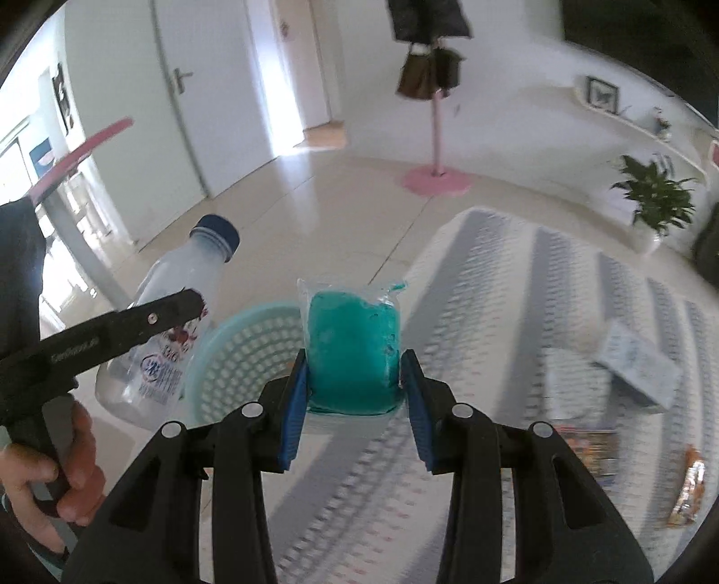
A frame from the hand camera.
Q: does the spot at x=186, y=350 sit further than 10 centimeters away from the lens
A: yep
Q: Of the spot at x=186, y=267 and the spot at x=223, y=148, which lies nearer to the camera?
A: the spot at x=186, y=267
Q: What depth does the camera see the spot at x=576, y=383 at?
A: 22.1 centimeters
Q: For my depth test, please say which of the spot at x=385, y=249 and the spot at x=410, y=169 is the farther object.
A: the spot at x=410, y=169
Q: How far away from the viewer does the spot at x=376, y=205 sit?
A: 129.0 centimeters
